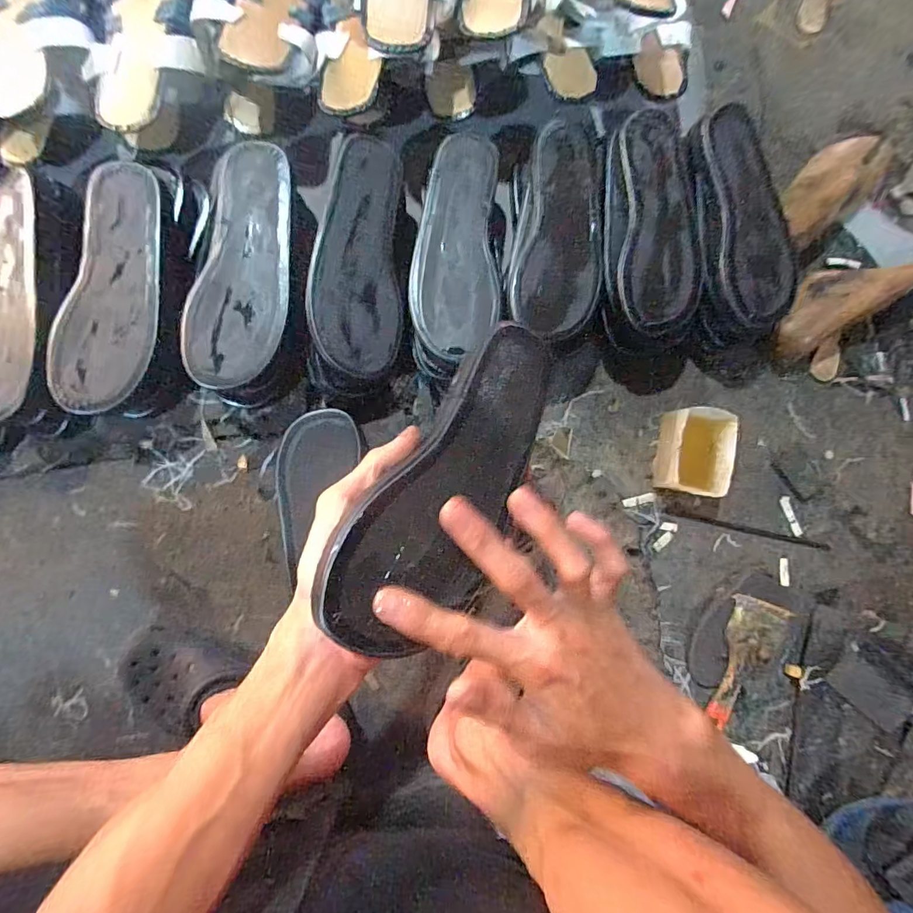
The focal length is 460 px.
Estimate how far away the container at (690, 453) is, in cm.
54.6
